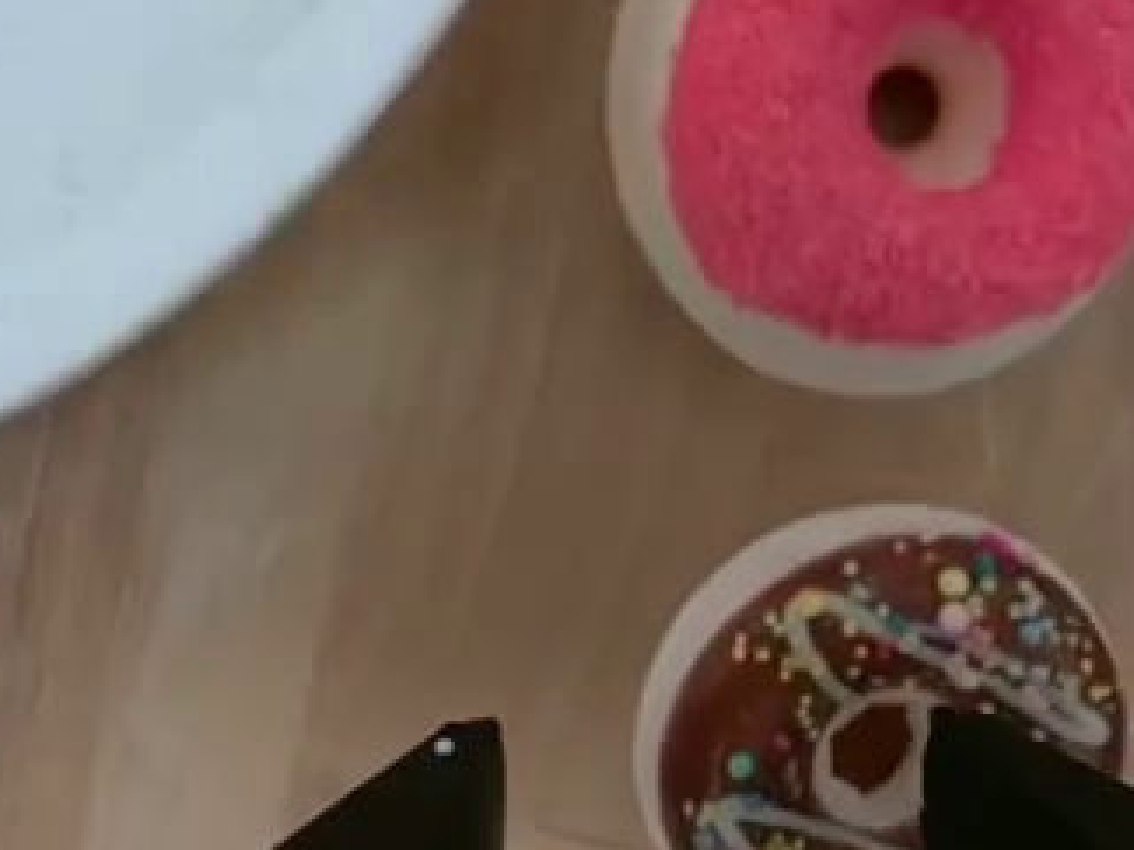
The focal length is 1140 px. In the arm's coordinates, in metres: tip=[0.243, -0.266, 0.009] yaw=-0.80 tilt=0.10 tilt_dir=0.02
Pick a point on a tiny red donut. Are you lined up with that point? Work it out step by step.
Tiny red donut: at (908, 113)
Going straight down, the gripper lands at: (705, 741)
Error right in the image ≈ 0.018 m
Error up in the image ≈ 0.058 m
Image right, in the arm's axes = (cos(yaw), sin(yaw)) = (cos(-0.80), sin(-0.80)) = (0.697, -0.717)
Image up, in the arm's axes = (-sin(yaw), cos(yaw)) = (0.717, 0.697)
Move = error right * image right + error up * image up = 0.018 * (0.697, -0.717) + 0.058 * (0.717, 0.697) = (0.054, 0.028) m
New position = tip + move = (0.243, -0.266) + (0.054, 0.028) = (0.297, -0.238) m
Distance to move = sqrt(0.054^2 + 0.028^2) = 0.061 m
Lined up (within 0.02 m)? 0.061 >= 0.02, so no
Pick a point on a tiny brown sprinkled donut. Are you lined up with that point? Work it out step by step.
Tiny brown sprinkled donut: at (880, 736)
Going straight down, the gripper lands at: (705, 741)
Error right in the image ≈ 0.016 m
Error up in the image ≈ 0.001 m
Image right, in the arm's axes = (cos(yaw), sin(yaw)) = (cos(-0.80), sin(-0.80)) = (0.697, -0.717)
Image up, in the arm's axes = (-sin(yaw), cos(yaw)) = (0.717, 0.697)
Move = error right * image right + error up * image up = 0.016 * (0.697, -0.717) + 0.001 * (0.717, 0.697) = (0.012, -0.011) m
New position = tip + move = (0.243, -0.266) + (0.012, -0.011) = (0.255, -0.277) m
Distance to move = sqrt(0.012^2 + (-0.011)^2) = 0.016 m
Lined up (within 0.02 m)? 0.016 < 0.02, so yes
